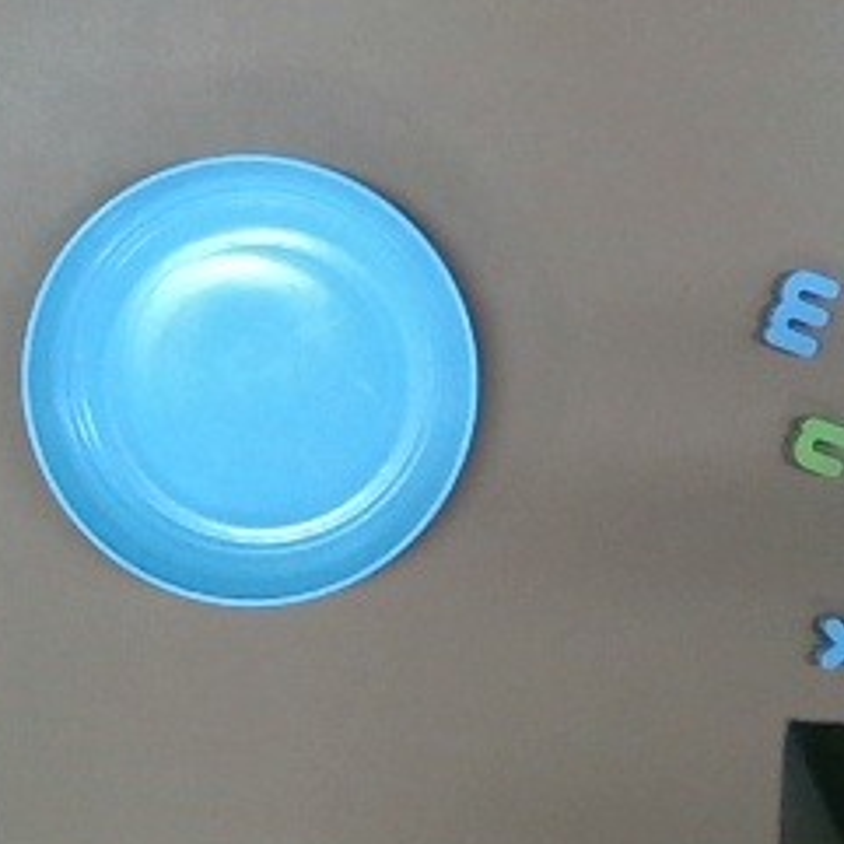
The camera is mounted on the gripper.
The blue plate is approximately 19.9 centimetres in width.
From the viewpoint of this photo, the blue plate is 61.2 centimetres away.
